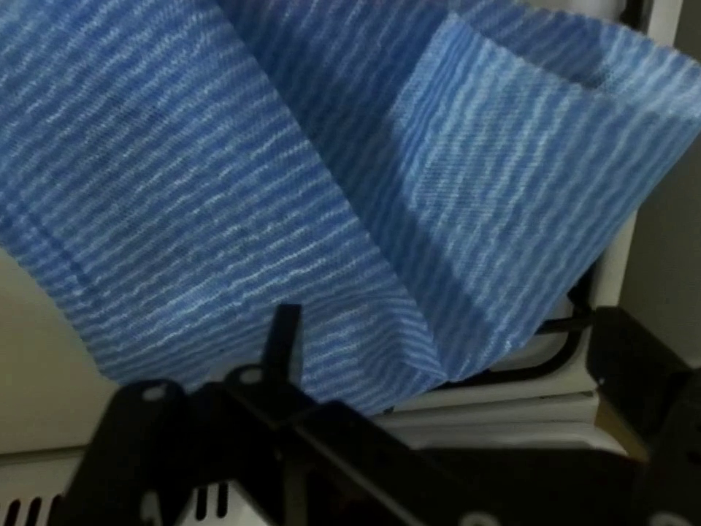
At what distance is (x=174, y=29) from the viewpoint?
17.6cm

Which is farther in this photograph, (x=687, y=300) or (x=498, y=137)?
(x=687, y=300)

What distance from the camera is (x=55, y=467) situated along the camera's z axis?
29.2 centimetres

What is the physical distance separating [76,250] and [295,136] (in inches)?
4.35

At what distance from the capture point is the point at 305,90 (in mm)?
199

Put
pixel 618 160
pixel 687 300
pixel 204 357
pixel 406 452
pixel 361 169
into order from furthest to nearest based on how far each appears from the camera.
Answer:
pixel 687 300
pixel 204 357
pixel 361 169
pixel 618 160
pixel 406 452

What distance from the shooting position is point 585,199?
0.572 ft

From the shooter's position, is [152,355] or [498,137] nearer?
[498,137]

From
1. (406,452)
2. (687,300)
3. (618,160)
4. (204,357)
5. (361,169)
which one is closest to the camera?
(406,452)

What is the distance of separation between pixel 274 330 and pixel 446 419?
0.212 metres

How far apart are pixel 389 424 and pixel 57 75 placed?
24.3 centimetres

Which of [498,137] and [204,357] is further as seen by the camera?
[204,357]

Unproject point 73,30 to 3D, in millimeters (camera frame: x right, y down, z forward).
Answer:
(-94, -79, 180)

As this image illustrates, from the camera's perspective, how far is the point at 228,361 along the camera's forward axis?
0.777 ft

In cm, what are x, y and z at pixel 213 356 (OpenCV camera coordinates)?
(-6.0, 4.1, 23.5)

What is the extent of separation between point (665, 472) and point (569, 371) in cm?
25.5

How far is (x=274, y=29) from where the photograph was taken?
0.189 metres

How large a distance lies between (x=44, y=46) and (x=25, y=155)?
43 mm

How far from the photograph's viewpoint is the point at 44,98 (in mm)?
193

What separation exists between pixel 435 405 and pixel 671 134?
20.6 centimetres

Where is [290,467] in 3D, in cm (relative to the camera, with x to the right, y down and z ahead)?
(-1.1, 3.6, 9.5)

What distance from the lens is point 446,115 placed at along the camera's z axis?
18.2 centimetres

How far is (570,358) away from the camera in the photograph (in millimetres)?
312
